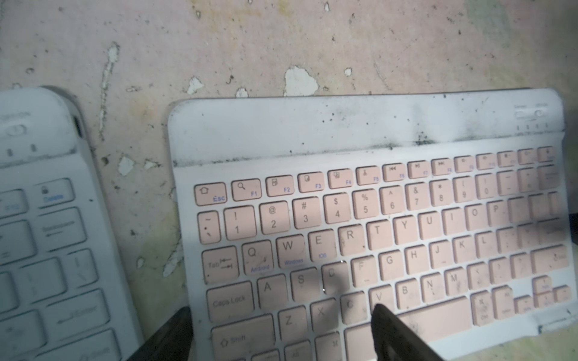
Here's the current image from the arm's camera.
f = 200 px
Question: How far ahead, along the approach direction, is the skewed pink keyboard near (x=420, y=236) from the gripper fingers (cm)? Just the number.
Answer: 3.2

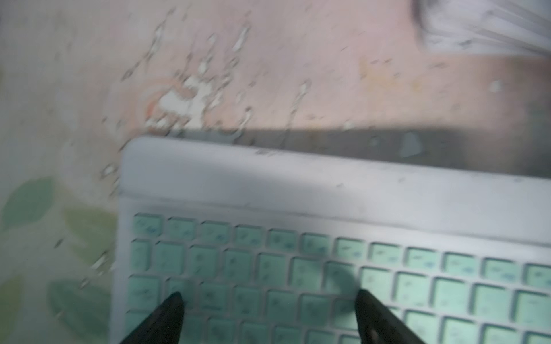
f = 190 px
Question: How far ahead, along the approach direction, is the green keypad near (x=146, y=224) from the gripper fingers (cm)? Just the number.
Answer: 0.8

